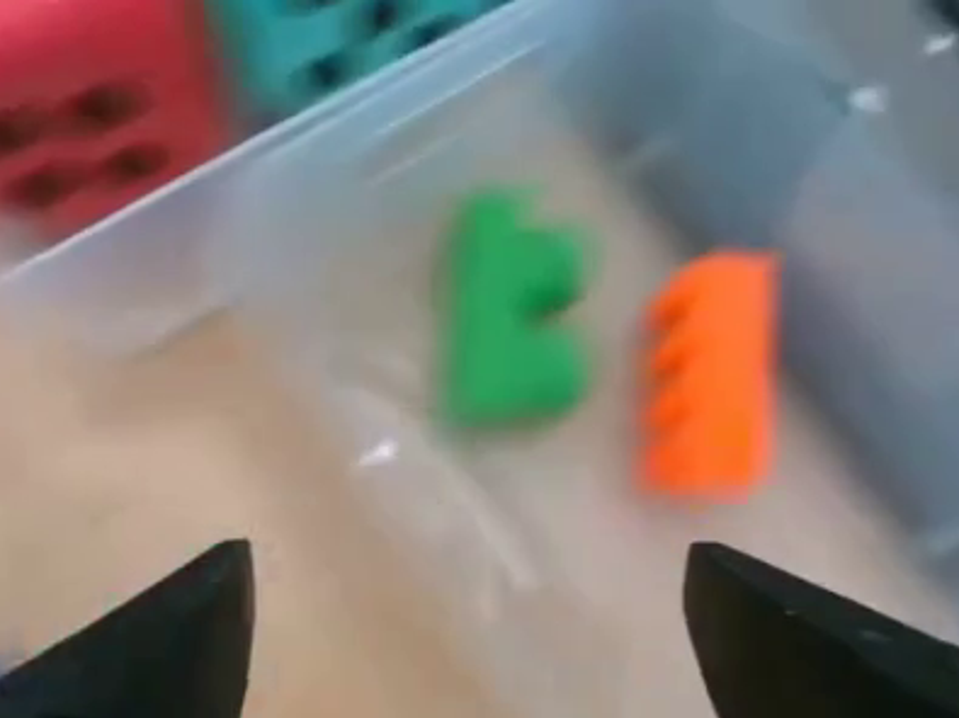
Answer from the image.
Operator: Measure the gap from the fingertips to the green brick seen at column 513, row 309. Reply in plain English.
Robot: Something like 143 mm.
Operator: Along the gripper's axis, how far is the orange brick seen at column 712, row 372 ahead of the jaws? Reply in plain English.
Robot: About 132 mm along the axis.
Operator: State the lateral offset of the orange brick seen at column 712, row 372 with respect to the gripper tips. Reply in plain English.
Robot: Estimate: 82 mm right.
